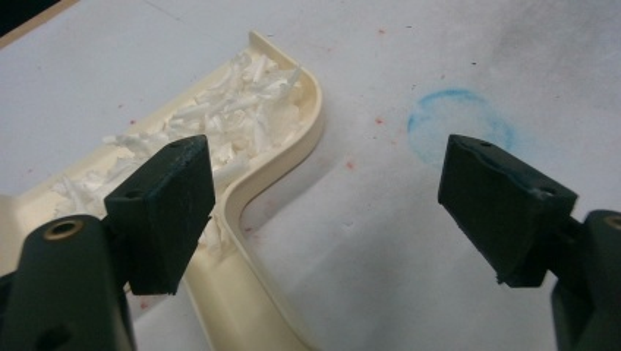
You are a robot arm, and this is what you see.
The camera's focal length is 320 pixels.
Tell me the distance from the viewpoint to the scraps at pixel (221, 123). 14.9 cm
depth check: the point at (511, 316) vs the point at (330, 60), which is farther the point at (330, 60)
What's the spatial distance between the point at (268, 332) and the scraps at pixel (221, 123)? 9.3 cm
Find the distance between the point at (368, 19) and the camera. 20.5 cm
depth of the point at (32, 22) 37.3 cm
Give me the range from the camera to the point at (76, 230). 6.8 cm
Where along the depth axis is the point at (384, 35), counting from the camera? 19.3 cm
